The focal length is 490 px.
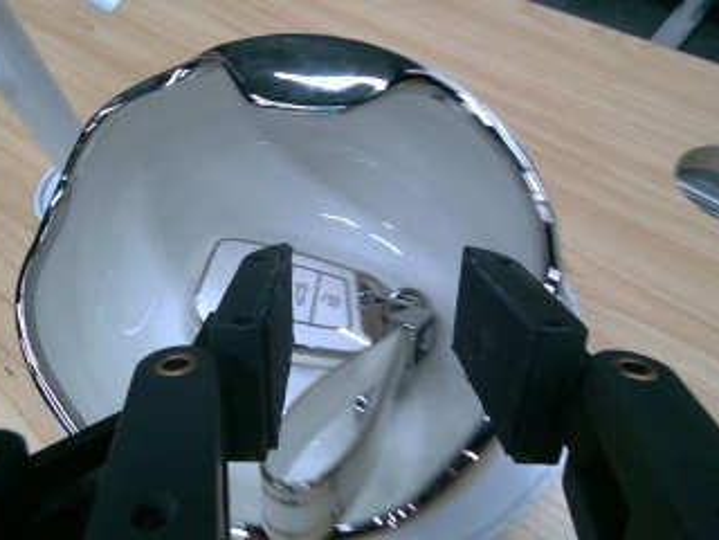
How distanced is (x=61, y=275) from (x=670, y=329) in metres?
0.22

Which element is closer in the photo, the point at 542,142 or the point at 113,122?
the point at 113,122

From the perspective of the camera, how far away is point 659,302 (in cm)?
21.1

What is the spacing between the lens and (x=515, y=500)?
0.524 feet

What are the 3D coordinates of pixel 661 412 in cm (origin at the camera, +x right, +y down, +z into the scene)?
(3.8, 1.8, 6.3)

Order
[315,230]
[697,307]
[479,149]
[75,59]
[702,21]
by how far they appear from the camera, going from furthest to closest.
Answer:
[702,21], [75,59], [697,307], [315,230], [479,149]

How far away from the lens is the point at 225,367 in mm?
75

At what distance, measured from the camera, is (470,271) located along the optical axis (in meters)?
0.10

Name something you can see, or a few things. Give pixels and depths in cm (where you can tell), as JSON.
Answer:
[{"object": "car key fob", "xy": [311, 295], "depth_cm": 16.3}, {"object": "metal ring", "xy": [403, 313]}, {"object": "shiny strap", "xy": [338, 410]}]

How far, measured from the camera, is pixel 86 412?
117 mm

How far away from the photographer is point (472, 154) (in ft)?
0.40

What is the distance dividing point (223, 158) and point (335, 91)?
6.9 centimetres

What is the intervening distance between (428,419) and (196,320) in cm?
8.7

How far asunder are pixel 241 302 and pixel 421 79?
67 millimetres

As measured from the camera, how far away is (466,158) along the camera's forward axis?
125mm

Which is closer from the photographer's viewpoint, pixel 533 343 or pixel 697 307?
pixel 533 343

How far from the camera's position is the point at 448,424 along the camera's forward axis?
123mm

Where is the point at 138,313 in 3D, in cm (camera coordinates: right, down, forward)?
(-7.4, 1.5, 15.9)
